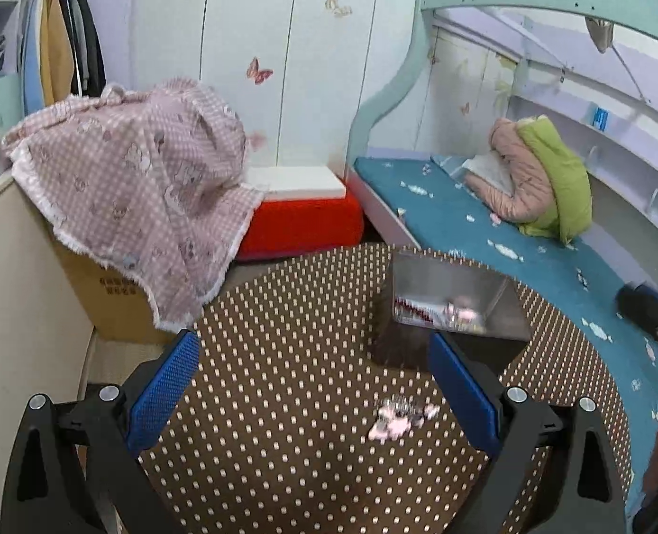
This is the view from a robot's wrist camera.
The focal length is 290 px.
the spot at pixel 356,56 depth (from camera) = 114.6 centimetres
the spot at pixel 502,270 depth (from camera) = 89.1 centimetres
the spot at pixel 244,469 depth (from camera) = 17.1 centimetres
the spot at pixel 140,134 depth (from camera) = 50.3 centimetres
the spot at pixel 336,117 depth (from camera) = 134.5 centimetres
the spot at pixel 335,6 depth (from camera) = 95.1 centimetres
